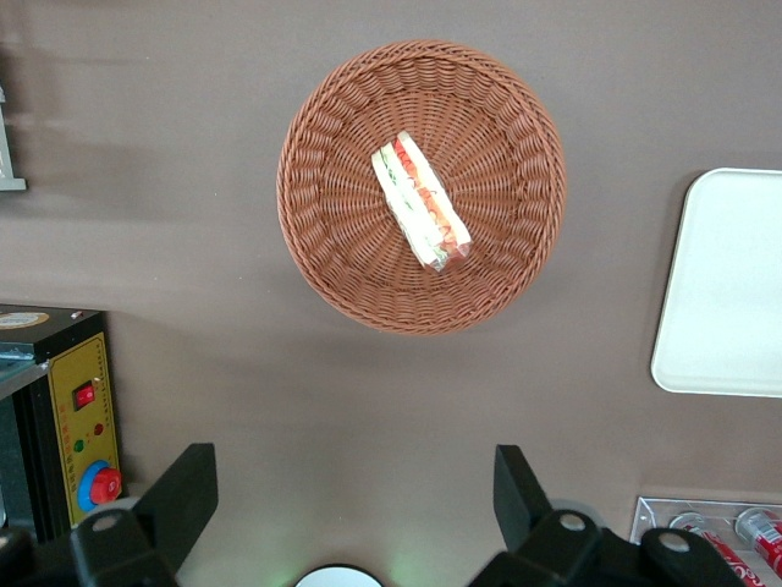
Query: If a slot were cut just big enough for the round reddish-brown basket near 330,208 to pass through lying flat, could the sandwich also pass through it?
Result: Yes.
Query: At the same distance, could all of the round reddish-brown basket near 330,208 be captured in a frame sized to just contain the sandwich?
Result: No.
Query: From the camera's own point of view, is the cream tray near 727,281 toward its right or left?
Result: Right.
